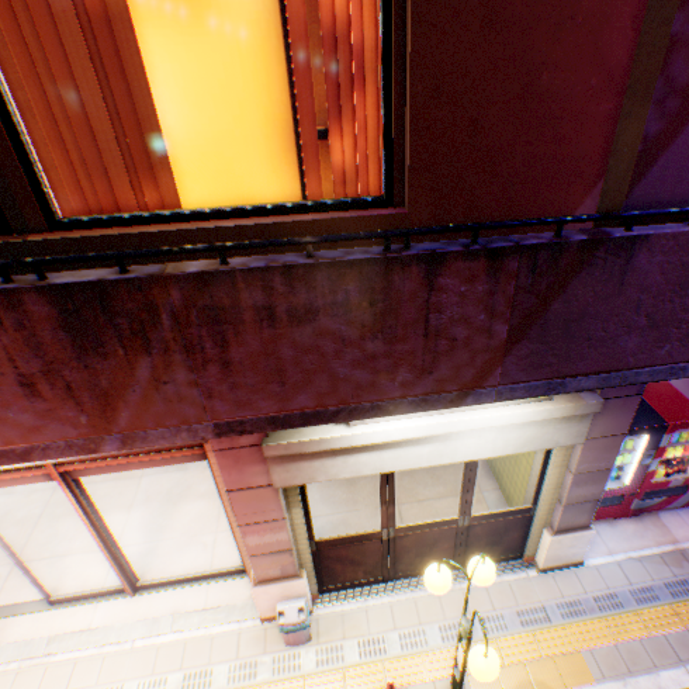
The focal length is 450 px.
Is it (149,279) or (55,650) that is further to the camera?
(55,650)

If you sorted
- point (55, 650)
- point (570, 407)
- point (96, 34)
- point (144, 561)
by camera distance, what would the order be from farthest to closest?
1. point (144, 561)
2. point (55, 650)
3. point (570, 407)
4. point (96, 34)

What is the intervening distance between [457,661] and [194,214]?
528 cm

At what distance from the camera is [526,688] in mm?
5083

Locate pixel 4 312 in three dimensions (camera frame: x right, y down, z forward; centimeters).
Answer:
(-178, -16, 254)

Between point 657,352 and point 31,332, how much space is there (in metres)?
4.04

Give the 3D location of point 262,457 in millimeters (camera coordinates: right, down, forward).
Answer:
(-805, 1143, 4542)

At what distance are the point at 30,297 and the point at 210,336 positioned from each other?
900 millimetres

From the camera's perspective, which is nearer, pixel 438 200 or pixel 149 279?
pixel 149 279

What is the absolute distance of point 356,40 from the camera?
3443mm

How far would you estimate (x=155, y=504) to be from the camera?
314 inches

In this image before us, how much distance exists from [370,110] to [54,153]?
245cm

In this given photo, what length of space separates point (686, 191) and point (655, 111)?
0.58 meters

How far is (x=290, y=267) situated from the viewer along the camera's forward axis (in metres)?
2.55

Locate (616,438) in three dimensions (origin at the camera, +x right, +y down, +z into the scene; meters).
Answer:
(3.19, 1.10, 4.96)

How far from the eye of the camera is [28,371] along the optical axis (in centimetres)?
274

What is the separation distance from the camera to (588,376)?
3222mm

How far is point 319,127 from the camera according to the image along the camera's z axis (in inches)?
157

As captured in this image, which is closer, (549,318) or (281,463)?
(549,318)

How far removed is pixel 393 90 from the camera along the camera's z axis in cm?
344

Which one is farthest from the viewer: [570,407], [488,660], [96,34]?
[570,407]

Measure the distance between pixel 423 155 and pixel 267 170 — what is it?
1421 mm

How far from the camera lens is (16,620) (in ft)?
21.2
